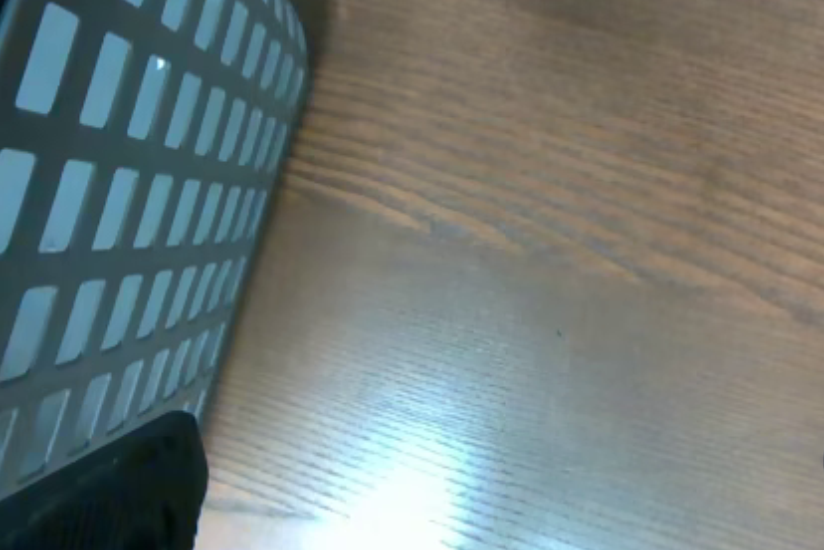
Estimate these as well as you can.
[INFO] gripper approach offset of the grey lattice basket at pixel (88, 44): 10 centimeters
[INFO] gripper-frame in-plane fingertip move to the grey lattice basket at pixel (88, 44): 11 centimeters left and 4 centimeters up
